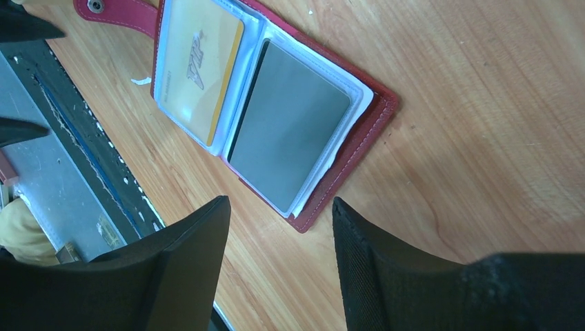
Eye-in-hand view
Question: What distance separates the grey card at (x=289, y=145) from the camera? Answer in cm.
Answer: 16.2 cm

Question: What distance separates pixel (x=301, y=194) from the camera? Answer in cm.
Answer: 17.0 cm

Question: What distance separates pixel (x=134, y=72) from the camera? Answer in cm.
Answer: 24.0 cm

